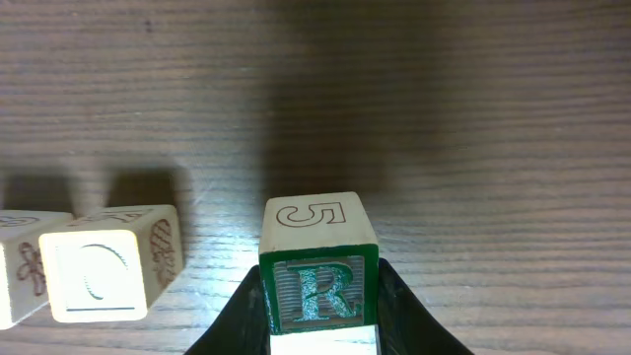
Input: Estimate the cube at column 318, row 249's real width, not how big it looks in the image. [cm]
Output: 2.8 cm.
